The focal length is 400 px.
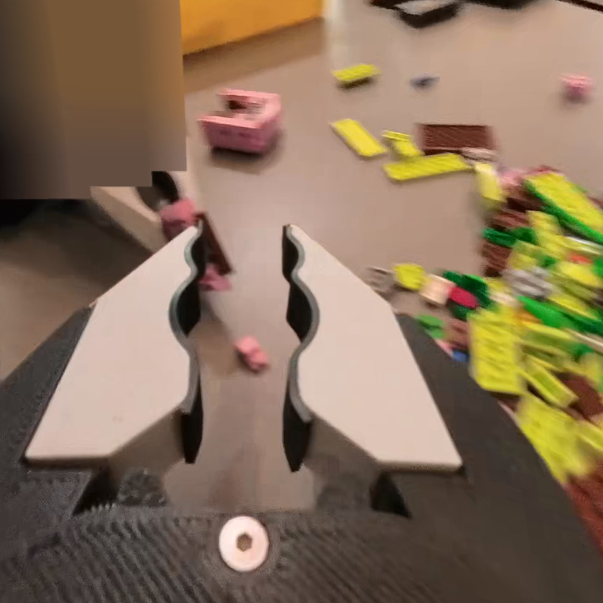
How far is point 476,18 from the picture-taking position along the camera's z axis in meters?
0.419

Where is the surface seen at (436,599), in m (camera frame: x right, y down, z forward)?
(0.014, 0.033, 0.051)

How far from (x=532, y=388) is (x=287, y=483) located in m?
0.108

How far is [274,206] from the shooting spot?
0.263 m

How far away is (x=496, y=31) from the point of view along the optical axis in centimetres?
39.7

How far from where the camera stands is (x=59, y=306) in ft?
0.713

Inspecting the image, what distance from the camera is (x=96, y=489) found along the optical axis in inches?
2.35

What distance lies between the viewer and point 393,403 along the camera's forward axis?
7.7 centimetres

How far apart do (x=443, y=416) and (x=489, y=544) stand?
0.77 inches

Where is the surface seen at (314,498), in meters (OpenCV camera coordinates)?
(0.003, 0.075, 0.167)

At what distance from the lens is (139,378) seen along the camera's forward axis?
7.4cm

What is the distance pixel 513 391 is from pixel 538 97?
260 millimetres

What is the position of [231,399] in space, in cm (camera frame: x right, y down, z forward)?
(-3.4, 4.4, 18.8)

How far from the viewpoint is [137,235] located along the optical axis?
0.615 ft

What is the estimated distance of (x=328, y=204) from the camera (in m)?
0.263
